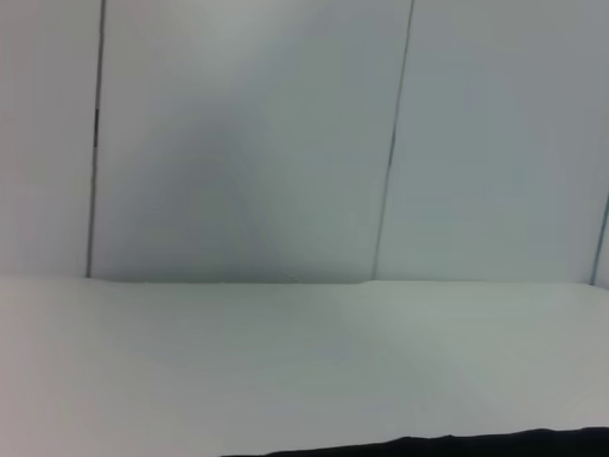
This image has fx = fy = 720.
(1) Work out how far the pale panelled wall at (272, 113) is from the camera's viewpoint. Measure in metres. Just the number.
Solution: 0.885
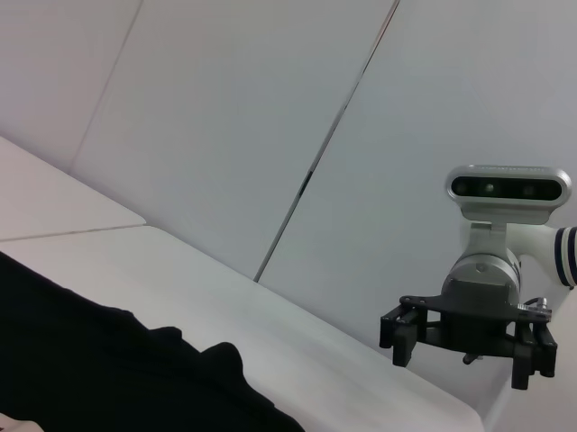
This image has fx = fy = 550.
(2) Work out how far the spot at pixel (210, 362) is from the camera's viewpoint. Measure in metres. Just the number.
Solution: 0.512
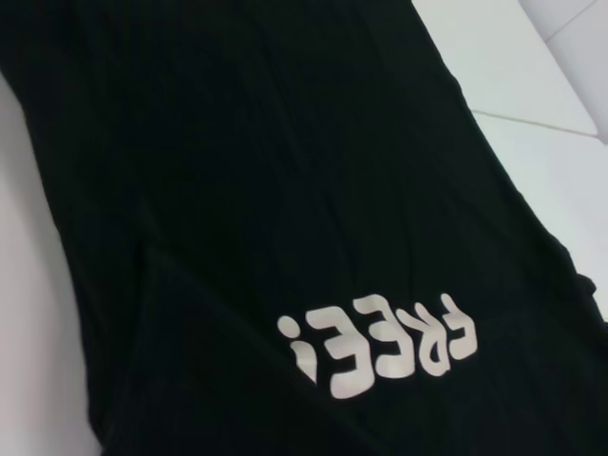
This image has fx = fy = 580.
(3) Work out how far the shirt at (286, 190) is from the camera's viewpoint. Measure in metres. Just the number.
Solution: 0.375
